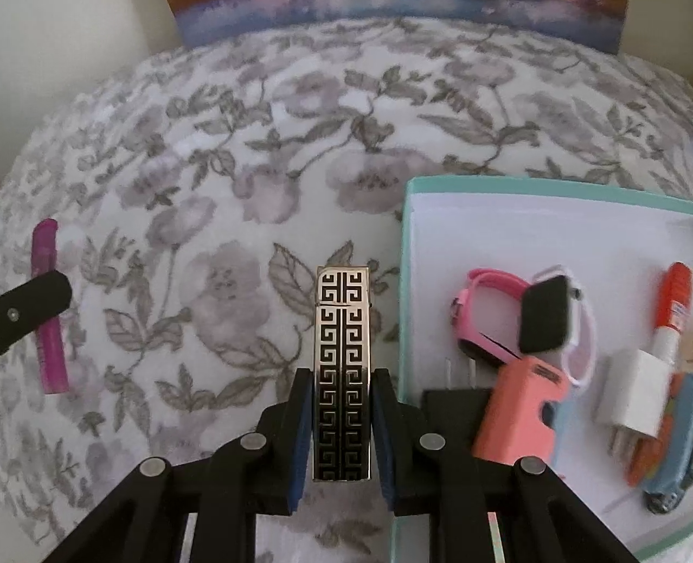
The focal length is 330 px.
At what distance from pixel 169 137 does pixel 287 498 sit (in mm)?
334

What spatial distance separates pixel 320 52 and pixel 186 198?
0.672 ft

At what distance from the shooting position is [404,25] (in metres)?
0.293

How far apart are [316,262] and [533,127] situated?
20.4 cm

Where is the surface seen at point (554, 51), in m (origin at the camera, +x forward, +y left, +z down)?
(0.253, -0.236, -0.261)

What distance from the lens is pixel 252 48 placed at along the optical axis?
12.60 inches

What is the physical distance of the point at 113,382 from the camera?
197mm

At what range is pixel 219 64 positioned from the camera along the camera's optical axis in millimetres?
320

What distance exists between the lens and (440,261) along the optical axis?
187 millimetres

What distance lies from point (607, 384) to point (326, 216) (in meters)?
0.206

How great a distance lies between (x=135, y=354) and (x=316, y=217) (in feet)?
0.535

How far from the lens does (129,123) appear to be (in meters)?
0.316

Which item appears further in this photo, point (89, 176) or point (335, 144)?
point (89, 176)

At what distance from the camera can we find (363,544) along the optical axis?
0.141m

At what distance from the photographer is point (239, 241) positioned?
21.9 centimetres

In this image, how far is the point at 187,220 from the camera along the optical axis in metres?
0.235

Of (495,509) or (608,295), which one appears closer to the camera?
(495,509)

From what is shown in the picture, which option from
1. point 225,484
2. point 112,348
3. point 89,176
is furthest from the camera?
point 89,176

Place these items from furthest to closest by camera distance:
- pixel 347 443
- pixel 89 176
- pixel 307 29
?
1. pixel 307 29
2. pixel 89 176
3. pixel 347 443

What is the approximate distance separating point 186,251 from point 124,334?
0.081 metres

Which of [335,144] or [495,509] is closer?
[495,509]

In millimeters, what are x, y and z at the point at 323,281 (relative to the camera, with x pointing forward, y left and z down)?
(125, 9, 0)

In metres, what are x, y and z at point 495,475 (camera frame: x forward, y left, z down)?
(0.068, -0.038, 0.049)
